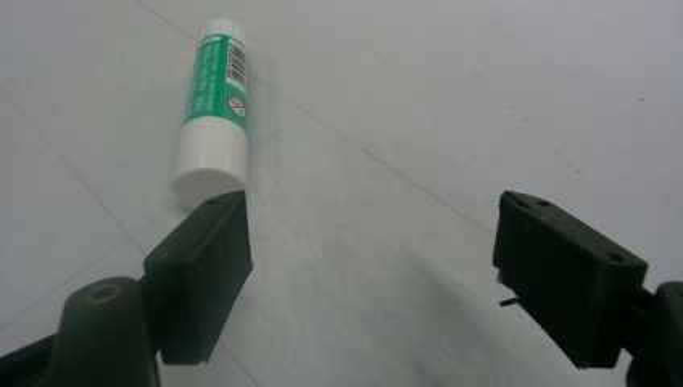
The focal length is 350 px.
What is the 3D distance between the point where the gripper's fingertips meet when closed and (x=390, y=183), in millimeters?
39

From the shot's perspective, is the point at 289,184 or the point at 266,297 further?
the point at 289,184

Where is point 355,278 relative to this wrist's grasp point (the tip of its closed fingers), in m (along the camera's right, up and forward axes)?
(-0.004, -0.023, 0.011)

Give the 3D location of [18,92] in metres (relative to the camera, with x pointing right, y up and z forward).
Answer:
(-0.159, 0.049, 0.172)

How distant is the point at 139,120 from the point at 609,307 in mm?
184

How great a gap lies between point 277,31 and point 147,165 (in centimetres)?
11.4

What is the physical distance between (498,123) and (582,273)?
0.120 m

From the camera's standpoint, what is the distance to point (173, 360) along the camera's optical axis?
0.220 feet

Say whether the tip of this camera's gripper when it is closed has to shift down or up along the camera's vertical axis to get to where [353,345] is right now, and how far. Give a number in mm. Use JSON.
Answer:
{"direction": "down", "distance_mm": 42}

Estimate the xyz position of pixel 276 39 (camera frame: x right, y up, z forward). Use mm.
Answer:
(-38, 90, 204)

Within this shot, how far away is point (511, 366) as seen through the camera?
10.9 cm

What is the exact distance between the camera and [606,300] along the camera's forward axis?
0.211ft

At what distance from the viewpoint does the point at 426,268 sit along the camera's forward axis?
0.127m

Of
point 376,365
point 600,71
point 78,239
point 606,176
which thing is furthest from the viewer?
point 600,71

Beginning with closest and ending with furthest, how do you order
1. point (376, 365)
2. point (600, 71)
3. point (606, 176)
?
point (376, 365) < point (606, 176) < point (600, 71)

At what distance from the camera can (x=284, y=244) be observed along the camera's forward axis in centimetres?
13.0

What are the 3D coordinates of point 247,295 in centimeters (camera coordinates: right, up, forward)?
(-3.2, -3.5, 11.8)

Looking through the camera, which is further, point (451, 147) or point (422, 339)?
point (451, 147)

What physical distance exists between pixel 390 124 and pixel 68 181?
0.141m

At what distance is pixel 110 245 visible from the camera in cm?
12.7

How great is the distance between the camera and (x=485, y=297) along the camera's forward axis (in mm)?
122

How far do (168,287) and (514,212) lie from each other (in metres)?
0.078

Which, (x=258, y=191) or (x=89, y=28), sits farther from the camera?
(x=89, y=28)

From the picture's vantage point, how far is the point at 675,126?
17.7cm

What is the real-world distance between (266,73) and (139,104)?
0.064 metres

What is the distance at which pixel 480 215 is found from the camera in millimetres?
141

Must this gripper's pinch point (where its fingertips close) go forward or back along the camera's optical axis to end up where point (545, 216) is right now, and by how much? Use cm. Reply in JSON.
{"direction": "back", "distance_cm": 3.4}
